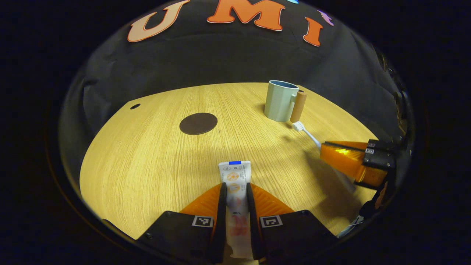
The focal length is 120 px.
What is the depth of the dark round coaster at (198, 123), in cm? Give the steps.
Real span ≈ 9.6 cm
Opposite edges: (179, 126), (217, 120)
Span in pixels = sqrt((217 - 179)^2 + (126 - 120)^2) = 38 px
Distance = focal length * real span / span in pixels = 120 * 9.6 / 38 = 30.3 cm
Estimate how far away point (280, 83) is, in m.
0.280
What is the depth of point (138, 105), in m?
0.375
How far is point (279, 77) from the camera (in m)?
0.598
